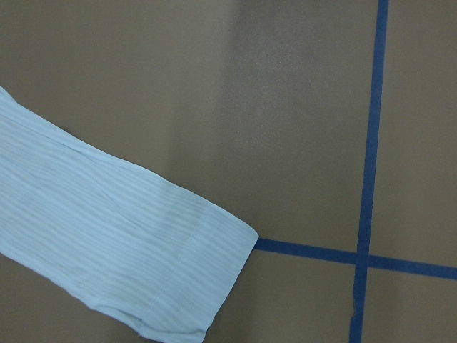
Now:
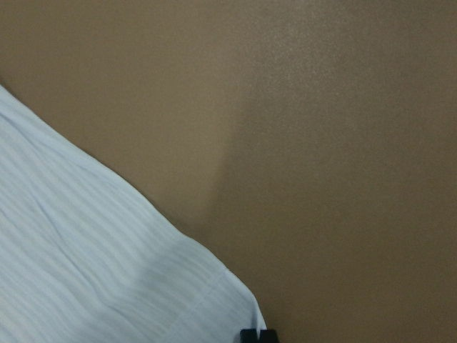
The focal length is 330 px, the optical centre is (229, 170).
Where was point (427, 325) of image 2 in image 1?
[325, 208]
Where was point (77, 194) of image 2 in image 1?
[122, 182]
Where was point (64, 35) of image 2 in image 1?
[99, 102]
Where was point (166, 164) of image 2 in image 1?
[166, 156]
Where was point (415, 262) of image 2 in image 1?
[310, 176]
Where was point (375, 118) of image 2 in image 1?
[271, 107]
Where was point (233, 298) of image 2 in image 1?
[217, 216]
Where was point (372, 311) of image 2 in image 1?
[293, 207]
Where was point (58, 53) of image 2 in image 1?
[98, 112]
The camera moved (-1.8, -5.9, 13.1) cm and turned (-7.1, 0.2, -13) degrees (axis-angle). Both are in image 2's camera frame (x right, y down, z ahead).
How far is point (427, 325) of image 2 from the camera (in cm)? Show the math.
Match in image 1: (325, 208)
Lens distortion: small
Corrected for the turn = (325, 208) rotated by (7.1, -0.2, 13) degrees = (316, 187)
Disparity in y = 187 − 325 = -138 px
Pixels from centre = 187 − 170 = 17 px
Depth = (focal length × move down − pixels from centre × move ahead) ÷ disparity = (330 × (-5.9) − 17 × 13.1) ÷ (-138) = (-1947 − 222.7) ÷ (-138) = -2169.7 ÷ (-138) = 15.7 cm
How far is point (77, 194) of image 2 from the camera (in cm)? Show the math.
Match in image 1: (122, 182)
Lens distortion: small
Corrected for the turn = (122, 182) rotated by (7.1, -0.2, 13) degrees = (125, 117)
Disparity in y = 117 − 194 = -77 px
Pixels from centre = 117 − 170 = -53 px
Depth = (focal length × move down − pixels from centre × move ahead) ÷ disparity = (330 × (-5.9) − (-53) × 13.1) ÷ (-77) = (-1947 − (-694.3)) ÷ (-77) = -1252.7 ÷ (-77) = 16.3 cm
